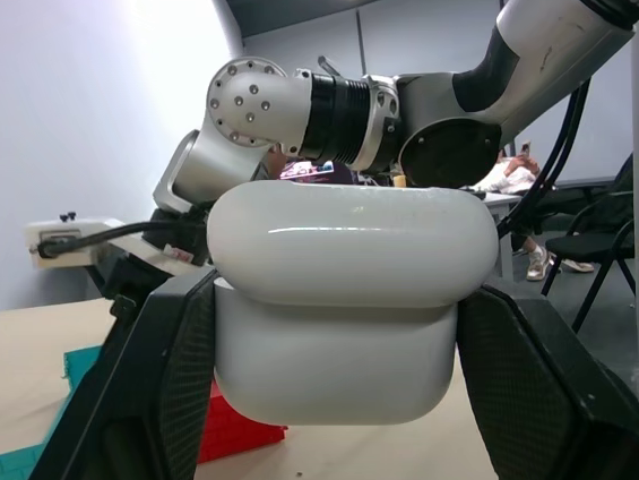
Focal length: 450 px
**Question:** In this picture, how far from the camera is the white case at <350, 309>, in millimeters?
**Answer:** approx. 85 mm

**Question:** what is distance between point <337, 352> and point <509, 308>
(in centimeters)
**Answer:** approx. 3.2 cm

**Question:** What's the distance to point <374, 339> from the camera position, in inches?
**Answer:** approx. 3.3 in

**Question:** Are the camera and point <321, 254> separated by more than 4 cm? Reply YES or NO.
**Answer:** YES

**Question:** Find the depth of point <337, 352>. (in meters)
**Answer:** approx. 0.084 m

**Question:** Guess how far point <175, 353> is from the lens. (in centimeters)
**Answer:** approx. 6.5 cm

